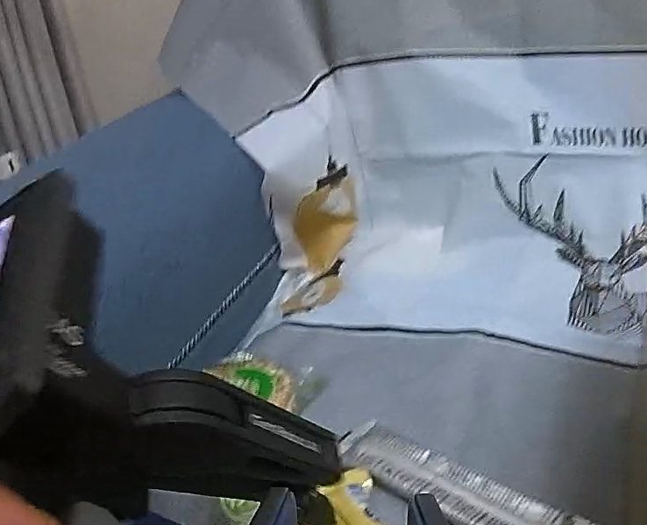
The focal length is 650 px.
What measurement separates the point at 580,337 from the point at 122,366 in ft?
0.98

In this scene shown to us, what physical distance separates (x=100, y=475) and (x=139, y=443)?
17 millimetres

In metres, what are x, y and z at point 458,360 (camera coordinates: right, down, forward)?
(0.087, 0.063, 0.415)

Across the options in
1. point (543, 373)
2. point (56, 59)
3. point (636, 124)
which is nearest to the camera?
point (543, 373)

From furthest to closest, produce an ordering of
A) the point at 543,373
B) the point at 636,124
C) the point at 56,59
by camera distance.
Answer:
1. the point at 56,59
2. the point at 636,124
3. the point at 543,373

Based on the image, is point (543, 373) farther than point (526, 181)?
No

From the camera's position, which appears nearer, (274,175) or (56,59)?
(274,175)

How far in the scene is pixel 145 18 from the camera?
87.4 cm

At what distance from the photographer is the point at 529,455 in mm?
337

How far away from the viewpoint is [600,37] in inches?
19.45

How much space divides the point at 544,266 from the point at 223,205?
0.26 m

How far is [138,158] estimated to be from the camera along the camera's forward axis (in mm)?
475

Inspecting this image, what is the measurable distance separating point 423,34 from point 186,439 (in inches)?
17.68

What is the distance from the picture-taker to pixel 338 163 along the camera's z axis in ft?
1.81

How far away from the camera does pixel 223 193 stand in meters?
0.49

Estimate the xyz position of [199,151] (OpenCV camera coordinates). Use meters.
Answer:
(-0.096, -0.088, 0.499)

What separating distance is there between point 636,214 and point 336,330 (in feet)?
0.88

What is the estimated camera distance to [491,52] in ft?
1.74

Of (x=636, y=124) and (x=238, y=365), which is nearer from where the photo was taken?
(x=238, y=365)

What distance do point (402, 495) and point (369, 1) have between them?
0.42 metres

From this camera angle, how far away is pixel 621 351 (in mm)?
396

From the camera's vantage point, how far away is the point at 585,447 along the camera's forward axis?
0.33 meters

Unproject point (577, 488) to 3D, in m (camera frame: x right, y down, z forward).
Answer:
(0.133, 0.116, 0.310)
